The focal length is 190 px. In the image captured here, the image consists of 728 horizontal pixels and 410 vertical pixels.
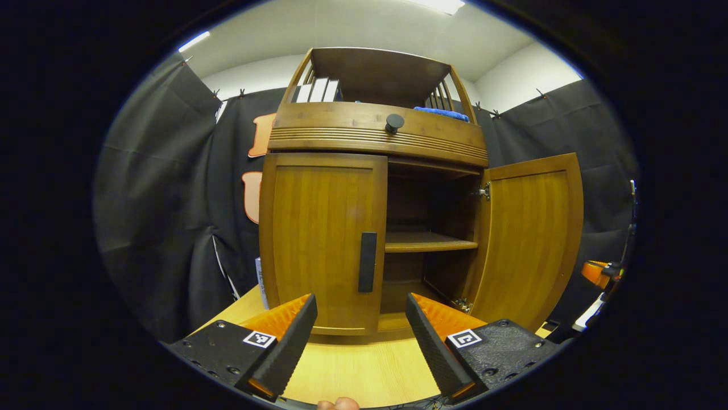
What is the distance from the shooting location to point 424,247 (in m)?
0.40

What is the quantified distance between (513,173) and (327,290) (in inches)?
20.66

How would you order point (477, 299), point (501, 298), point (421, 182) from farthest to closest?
point (421, 182)
point (477, 299)
point (501, 298)

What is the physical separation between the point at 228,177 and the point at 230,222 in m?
0.29

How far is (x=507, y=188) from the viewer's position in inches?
12.59

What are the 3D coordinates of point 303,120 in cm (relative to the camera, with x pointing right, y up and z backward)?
(-13.4, 23.3, -36.7)

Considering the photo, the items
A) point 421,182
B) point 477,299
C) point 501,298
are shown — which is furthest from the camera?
point 421,182

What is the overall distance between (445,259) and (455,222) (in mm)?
161

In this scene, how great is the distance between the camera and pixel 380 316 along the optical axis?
0.48m

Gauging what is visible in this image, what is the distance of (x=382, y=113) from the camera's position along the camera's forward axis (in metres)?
0.38

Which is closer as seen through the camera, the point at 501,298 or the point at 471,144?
the point at 501,298

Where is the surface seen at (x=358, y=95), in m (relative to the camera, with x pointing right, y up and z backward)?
(-0.014, 0.660, -0.775)

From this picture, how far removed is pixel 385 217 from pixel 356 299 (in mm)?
234

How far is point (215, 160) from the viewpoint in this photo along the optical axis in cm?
78.8

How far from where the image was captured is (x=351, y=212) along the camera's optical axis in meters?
0.38

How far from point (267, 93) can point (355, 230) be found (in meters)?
1.20

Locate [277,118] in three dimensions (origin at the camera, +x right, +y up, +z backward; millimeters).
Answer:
(-207, 251, -363)

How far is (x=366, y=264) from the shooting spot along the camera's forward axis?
1.140 feet

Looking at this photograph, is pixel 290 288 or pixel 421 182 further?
pixel 421 182

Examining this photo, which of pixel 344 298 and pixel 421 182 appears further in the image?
pixel 421 182

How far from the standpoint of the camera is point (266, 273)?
1.169 feet

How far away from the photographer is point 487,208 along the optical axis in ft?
1.27

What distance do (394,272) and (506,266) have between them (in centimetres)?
51.4
